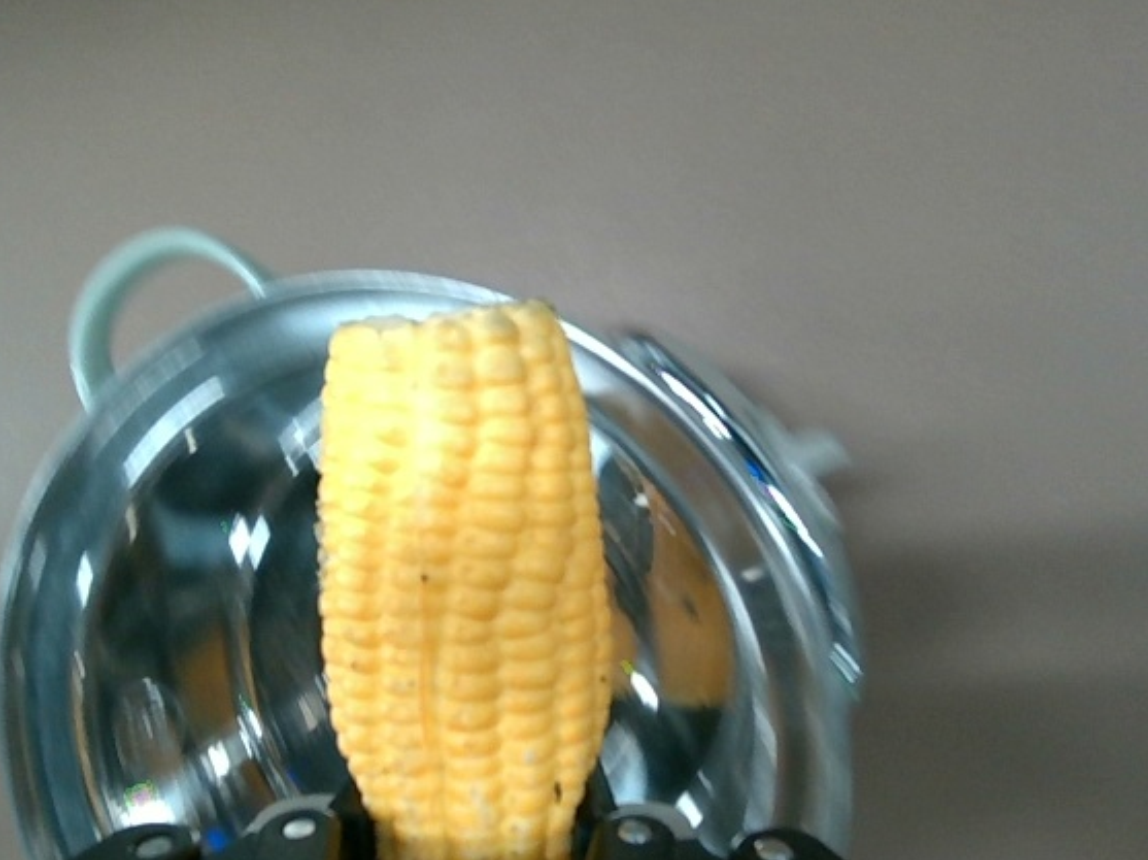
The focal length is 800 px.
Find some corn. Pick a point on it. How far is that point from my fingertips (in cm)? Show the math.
Where the fingertips would meet: at (490, 770), depth ≈ 16.4 cm
Corn: at (462, 599), depth ≈ 11.1 cm
Ahead = object depth - fingertip depth = 11.1 - 16.4 = -5.3 cm
Right of the fingertips ≈ 0.0 cm
Down from the fingertips ≈ -4.3 cm
Straight-line distance = √(ahead² + right² + down²) = √((-5.3)² + 0.0² + (-4.3)²) = 6.8 cm
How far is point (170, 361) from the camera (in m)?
0.200
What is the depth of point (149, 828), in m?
0.114
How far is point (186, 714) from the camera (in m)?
0.228
